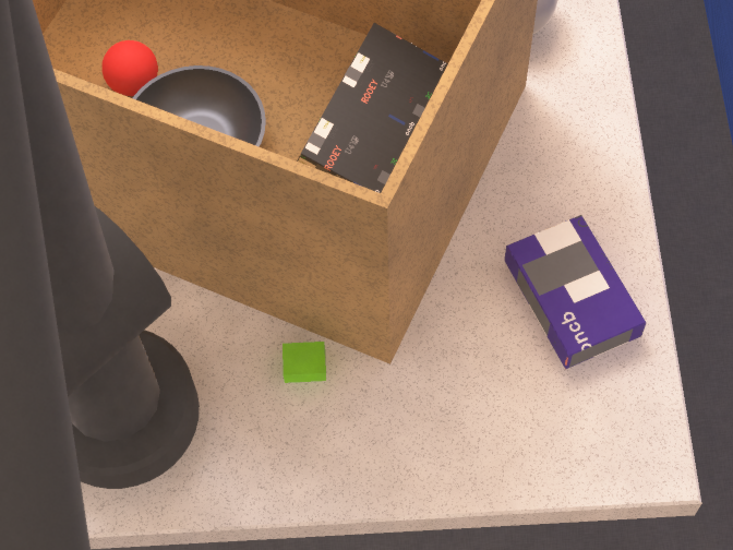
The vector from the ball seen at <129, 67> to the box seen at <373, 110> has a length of 20.3 cm.
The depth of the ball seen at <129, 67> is 104.3 cm.
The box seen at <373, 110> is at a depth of 96.9 cm.
